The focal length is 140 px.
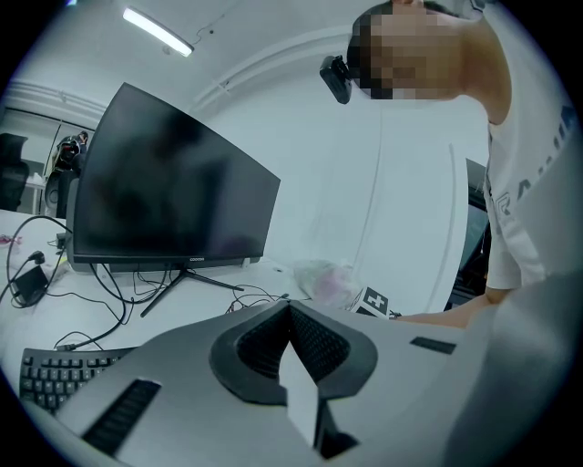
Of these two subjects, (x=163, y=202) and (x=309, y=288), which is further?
(x=309, y=288)

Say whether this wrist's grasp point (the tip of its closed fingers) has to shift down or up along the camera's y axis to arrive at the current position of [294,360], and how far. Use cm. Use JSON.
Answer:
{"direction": "down", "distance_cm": 22.8}

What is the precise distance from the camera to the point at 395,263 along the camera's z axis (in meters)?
0.67

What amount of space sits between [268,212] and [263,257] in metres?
0.50

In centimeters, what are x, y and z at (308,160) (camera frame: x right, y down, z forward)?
(14.0, -57.2, 98.3)

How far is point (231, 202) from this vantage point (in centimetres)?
41.6

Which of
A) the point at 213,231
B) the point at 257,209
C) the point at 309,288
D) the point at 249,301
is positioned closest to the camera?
the point at 213,231

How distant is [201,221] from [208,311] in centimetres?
24.9

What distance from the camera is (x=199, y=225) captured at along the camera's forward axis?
339 mm

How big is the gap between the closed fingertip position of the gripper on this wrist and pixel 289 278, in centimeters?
66.0

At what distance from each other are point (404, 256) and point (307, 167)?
88.9 centimetres

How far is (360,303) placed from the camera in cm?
21.6

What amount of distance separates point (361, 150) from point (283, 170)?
613 mm

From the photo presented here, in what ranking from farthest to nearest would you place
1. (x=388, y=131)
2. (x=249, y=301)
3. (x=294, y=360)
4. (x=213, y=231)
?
1. (x=388, y=131)
2. (x=249, y=301)
3. (x=213, y=231)
4. (x=294, y=360)

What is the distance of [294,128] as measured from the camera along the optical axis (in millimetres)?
1071

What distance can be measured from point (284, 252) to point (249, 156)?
718 millimetres

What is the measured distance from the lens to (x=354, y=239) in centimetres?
79.2

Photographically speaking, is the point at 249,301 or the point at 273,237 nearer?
the point at 249,301

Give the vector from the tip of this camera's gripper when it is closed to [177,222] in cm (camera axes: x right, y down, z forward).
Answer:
(-28.8, -8.3, 17.4)

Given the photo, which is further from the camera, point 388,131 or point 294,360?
point 388,131

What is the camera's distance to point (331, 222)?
87.0 centimetres

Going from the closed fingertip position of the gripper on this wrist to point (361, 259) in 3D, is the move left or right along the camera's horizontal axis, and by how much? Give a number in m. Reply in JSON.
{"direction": "right", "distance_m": 0.418}

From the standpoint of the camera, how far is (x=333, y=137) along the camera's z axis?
0.89 meters

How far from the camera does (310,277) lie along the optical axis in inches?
23.59

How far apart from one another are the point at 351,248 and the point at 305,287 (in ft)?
1.29

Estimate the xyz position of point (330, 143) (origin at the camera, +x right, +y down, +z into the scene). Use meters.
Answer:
(0.301, -0.681, 0.905)

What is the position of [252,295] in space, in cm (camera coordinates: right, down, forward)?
(-13.6, 22.6, 46.7)
